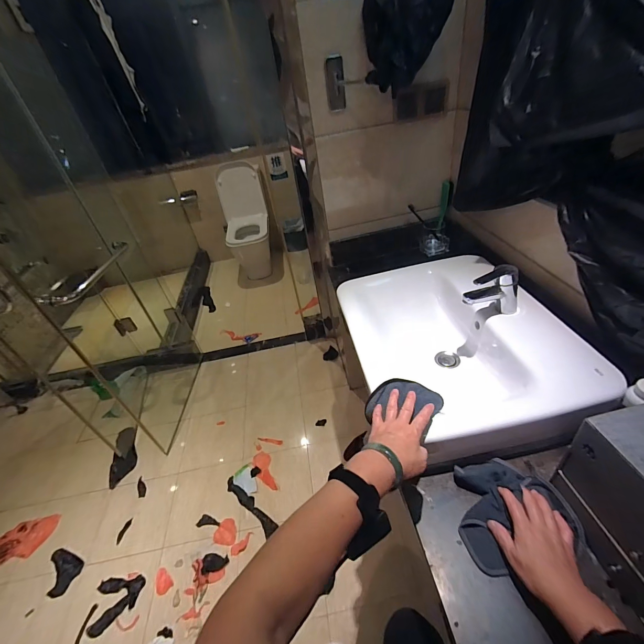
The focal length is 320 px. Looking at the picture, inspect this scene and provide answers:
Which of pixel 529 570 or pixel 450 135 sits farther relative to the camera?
pixel 450 135

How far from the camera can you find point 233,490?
1.368 meters

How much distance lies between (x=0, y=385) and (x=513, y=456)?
2640 mm

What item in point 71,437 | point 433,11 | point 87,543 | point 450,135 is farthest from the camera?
point 71,437

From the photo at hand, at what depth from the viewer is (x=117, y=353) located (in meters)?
2.014

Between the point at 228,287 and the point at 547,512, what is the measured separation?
2644mm

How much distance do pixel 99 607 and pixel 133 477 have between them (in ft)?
1.525

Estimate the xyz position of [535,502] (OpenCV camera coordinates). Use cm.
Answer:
(33.9, 28.6, 51.5)

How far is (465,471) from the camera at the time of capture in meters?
0.574

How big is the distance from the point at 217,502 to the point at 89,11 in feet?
8.966

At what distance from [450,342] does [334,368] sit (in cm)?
103.6

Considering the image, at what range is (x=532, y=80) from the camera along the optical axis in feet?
1.858

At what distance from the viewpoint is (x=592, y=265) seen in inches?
22.96

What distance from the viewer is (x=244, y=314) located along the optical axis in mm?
2417

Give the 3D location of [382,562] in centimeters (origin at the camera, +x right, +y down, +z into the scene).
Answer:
(20.0, 79.6, 107.4)

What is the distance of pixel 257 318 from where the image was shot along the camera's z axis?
7.658 ft

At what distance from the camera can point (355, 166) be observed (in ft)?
3.534

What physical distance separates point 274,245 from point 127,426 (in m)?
1.753

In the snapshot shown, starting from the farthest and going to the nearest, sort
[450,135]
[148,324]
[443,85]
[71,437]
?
[148,324] > [71,437] > [450,135] > [443,85]

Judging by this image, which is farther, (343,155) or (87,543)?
(87,543)

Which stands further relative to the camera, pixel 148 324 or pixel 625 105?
pixel 148 324

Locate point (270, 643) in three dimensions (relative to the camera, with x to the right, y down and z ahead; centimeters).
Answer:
(-4.1, 25.8, 26.0)

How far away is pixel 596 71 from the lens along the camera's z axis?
48.1 cm
